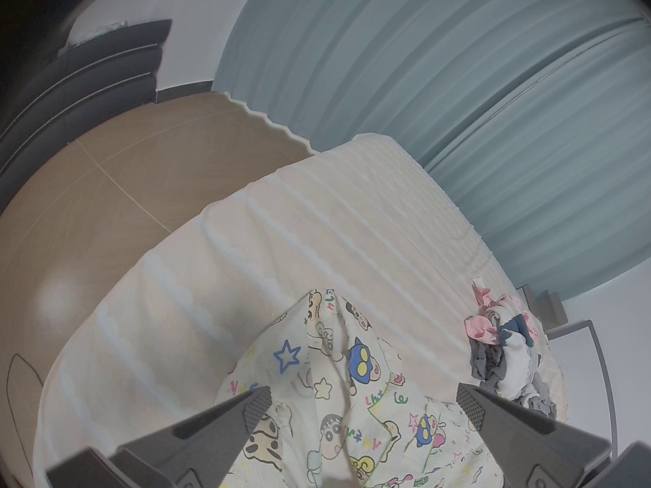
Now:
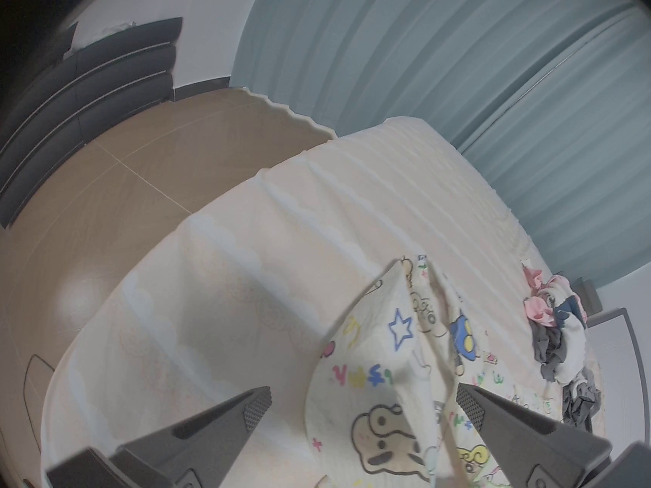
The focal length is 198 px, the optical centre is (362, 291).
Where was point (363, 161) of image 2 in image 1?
[303, 192]
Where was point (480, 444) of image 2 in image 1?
[367, 455]
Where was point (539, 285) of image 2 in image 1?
[488, 303]
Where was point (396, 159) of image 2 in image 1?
[342, 185]
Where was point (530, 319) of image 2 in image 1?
[470, 338]
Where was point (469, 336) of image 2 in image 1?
[364, 363]
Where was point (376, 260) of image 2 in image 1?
[291, 293]
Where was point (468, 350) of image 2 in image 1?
[361, 374]
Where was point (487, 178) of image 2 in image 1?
[454, 194]
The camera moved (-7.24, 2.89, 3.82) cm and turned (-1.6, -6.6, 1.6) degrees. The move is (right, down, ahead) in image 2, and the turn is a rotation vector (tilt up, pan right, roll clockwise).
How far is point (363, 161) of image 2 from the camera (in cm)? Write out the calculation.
In image 1: (303, 192)
Lens distortion: too large to triangulate
Estimated depth ≈ 28.0 cm
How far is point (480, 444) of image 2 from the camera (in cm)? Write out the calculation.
In image 1: (367, 455)
Lens distortion: too large to triangulate
Estimated depth ≈ 12.6 cm
